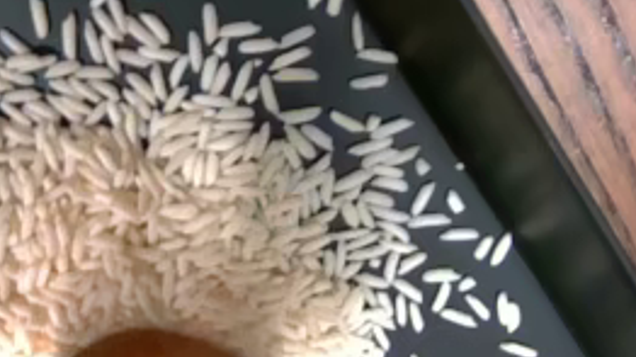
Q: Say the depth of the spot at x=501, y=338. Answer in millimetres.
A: about 156 mm
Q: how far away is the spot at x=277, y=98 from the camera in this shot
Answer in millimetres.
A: about 133 mm
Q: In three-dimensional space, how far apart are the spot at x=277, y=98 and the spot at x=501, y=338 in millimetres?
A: about 63 mm
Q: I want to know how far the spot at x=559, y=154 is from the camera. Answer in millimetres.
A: about 145 mm
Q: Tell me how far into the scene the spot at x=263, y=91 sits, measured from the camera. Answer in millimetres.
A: about 132 mm
